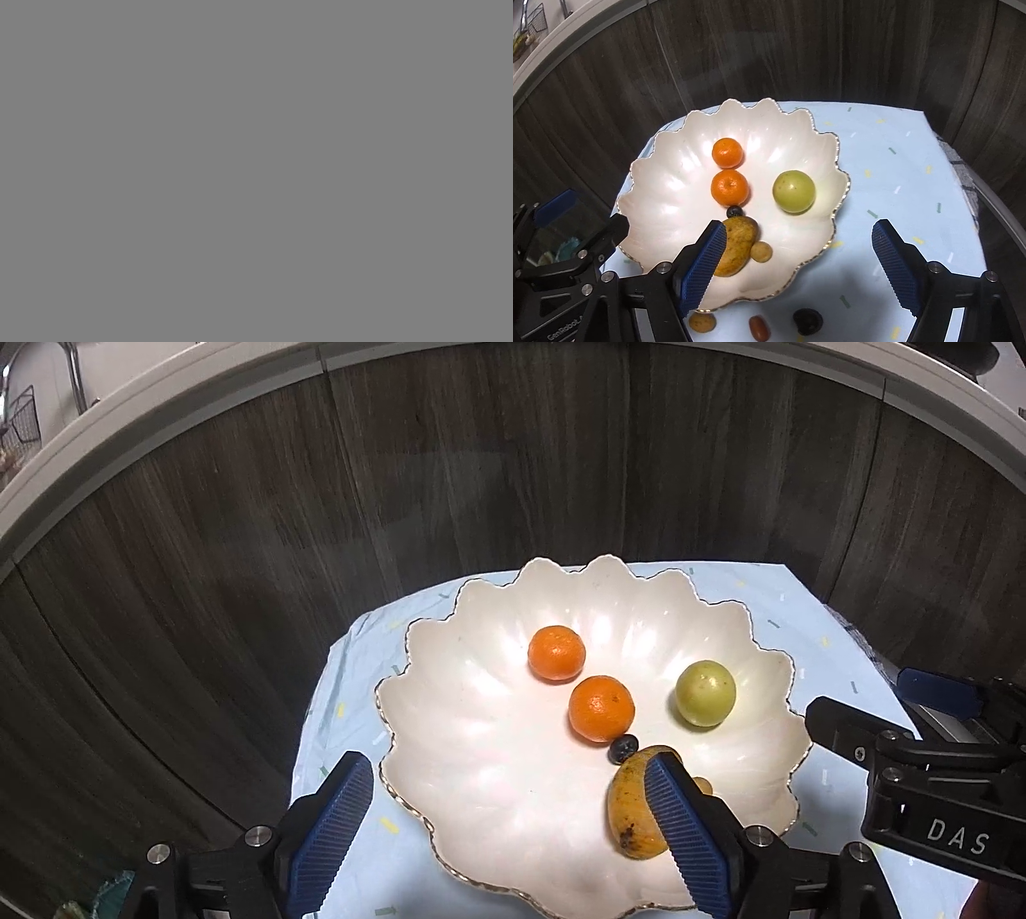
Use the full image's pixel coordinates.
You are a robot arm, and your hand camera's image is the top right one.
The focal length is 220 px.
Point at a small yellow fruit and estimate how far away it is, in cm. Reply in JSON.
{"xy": [761, 252], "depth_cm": 21.2}
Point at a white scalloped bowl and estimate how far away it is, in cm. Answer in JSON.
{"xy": [653, 159], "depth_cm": 27.1}
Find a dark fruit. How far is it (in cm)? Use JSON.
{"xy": [807, 321], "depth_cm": 16.4}
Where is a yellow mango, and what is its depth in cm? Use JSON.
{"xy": [739, 248], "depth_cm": 20.4}
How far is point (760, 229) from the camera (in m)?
0.248
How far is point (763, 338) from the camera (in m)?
0.161
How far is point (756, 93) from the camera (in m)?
0.532
